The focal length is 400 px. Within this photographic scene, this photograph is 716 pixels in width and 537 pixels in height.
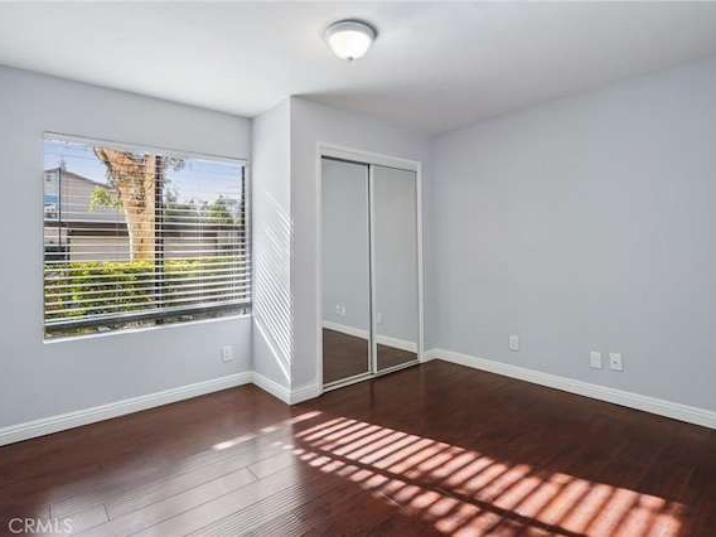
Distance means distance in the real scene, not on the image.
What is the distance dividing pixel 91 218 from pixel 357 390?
101 inches

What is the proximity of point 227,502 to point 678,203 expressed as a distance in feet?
11.3

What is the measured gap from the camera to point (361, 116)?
3.76 metres

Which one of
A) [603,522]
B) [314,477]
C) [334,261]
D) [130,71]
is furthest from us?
[334,261]

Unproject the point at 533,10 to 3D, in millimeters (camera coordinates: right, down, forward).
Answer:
(952, -1392, 2132)

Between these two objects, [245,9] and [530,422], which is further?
[530,422]

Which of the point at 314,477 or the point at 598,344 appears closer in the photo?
the point at 314,477

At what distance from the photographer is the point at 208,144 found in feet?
11.8

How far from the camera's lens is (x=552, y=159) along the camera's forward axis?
3.47 meters

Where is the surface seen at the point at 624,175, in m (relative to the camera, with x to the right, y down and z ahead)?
(2.05, -0.71, 3.02)

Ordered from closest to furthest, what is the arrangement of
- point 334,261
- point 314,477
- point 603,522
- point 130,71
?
point 603,522, point 314,477, point 130,71, point 334,261

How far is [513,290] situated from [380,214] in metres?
1.49

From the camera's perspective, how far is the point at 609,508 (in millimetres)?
1923

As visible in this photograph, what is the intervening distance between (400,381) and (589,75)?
2977 mm

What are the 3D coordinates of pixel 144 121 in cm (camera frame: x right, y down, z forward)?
(-172, -118, 325)

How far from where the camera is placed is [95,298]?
3068mm

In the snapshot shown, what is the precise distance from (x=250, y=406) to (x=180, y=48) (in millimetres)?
2610

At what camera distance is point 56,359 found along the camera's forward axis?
9.43ft

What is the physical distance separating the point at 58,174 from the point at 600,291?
4.22m

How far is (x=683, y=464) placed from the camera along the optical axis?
2.26m

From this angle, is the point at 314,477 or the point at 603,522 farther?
the point at 314,477

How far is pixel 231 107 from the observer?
11.6 ft

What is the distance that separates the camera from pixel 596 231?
3.19 m
